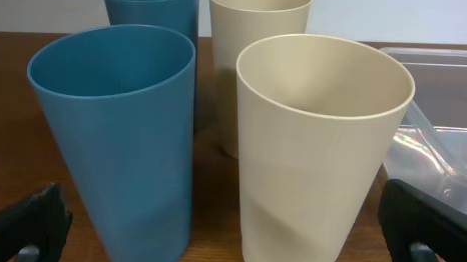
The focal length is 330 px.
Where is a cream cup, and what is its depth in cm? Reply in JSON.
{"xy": [319, 148], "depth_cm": 14.0}
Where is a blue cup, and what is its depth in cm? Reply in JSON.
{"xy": [119, 138], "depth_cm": 16.1}
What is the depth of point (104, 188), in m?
0.181
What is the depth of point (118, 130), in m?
0.158
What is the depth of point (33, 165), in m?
0.339
